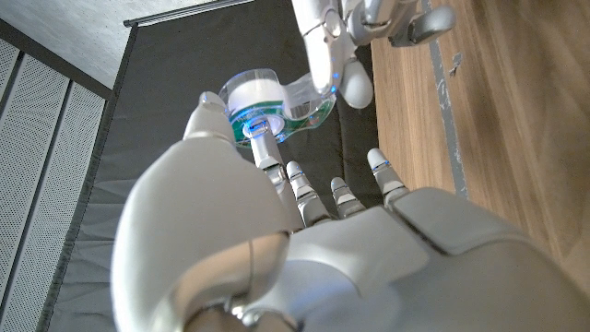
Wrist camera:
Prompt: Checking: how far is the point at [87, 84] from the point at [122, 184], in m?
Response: 0.982m

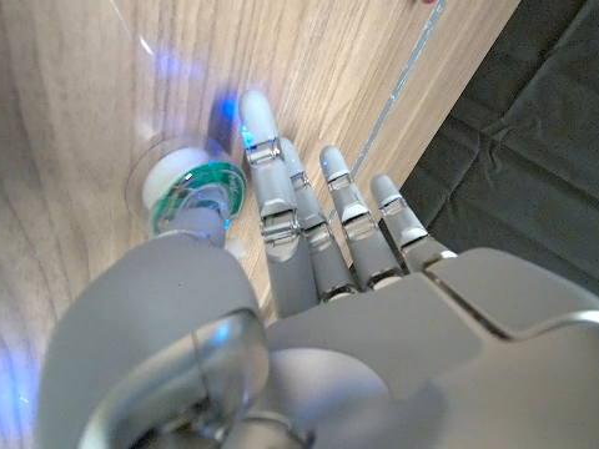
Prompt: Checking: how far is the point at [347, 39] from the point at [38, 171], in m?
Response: 0.180m

